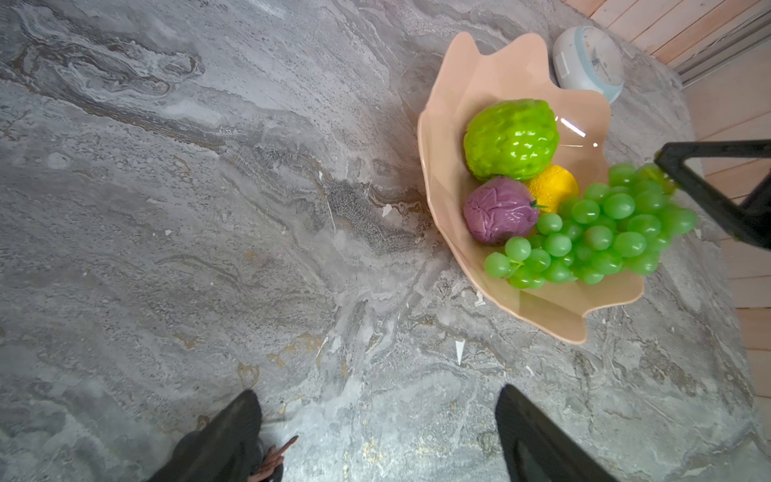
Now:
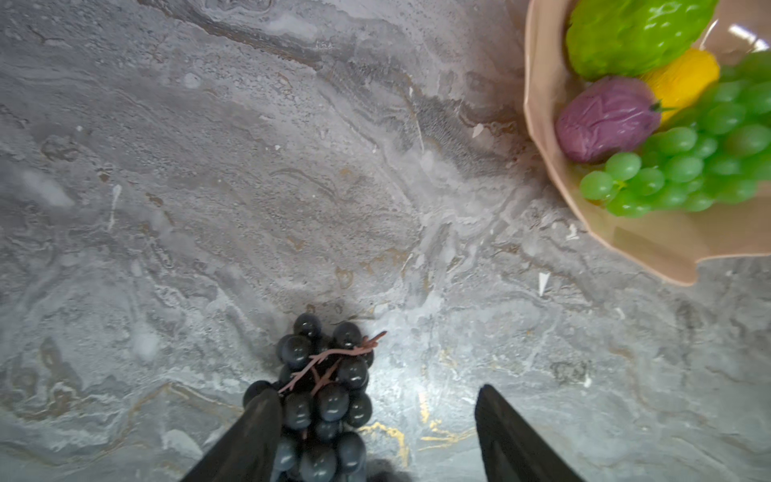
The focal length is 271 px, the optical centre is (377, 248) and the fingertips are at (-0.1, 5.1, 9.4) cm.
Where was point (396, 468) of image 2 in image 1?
out of view
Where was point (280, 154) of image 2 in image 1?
[171, 240]
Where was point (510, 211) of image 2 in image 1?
[423, 284]
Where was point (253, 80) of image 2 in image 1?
[142, 161]
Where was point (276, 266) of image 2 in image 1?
[157, 373]
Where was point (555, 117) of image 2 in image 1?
[460, 201]
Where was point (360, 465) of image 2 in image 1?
out of view
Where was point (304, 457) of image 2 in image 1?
out of view
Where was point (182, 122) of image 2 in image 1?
[37, 207]
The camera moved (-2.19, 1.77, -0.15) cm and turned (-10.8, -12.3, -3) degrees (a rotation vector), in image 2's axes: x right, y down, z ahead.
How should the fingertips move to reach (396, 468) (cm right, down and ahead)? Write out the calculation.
Same point in image 1: out of view, so can't triangulate
Estimated depth ≈ 21.0 cm
Right of the camera ≈ 1.5 cm
Down from the camera ≈ 16.0 cm
Offset = (right, down, depth) − fingertips = (1.5, 16.0, 21.0) − (-0.1, 5.1, 9.4) = (1.6, 10.9, 11.6) cm
Would the fingertips close on that exact spot? no
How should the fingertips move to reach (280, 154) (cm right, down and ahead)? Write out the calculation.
Same point in image 1: (171, 240)
Lens distortion: small
Without the rotation = (171, 240) rotated by (10.8, 12.3, 3) degrees = (249, 184)
Parallax in x = 249 − 280 = -31 px
Pixels from centre = 249 − 377 = -128 px
Depth = (focal length × move right − pixels from centre × move ahead) / parallax = (271 × (-2.19) − (-128) × (-0.15)) / (-31) = (-593.49 − 19.2) / (-31) = -612.69 / (-31) = 19.8 cm
Right of the camera ≈ -7.1 cm
Down from the camera ≈ -6.4 cm
Offset = (right, down, depth) − fingertips = (-7.1, -6.4, 19.8) − (-0.1, 5.1, 9.4) = (-7.0, -11.5, 10.4) cm
Would the fingertips close on that exact spot? no
